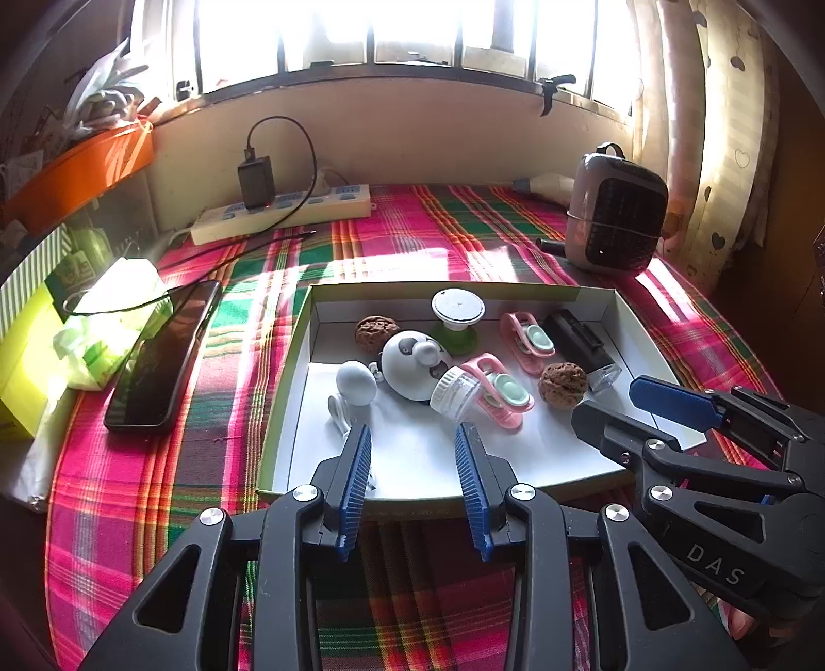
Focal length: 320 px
For my lab report, what is the width of the white lid at 454,306? Answer in m.
Answer:
Around 0.034 metres
What's the straight distance from the black phone at 153,378 over to the white lid at 454,306? Answer in m.
Answer:
Around 0.229 metres
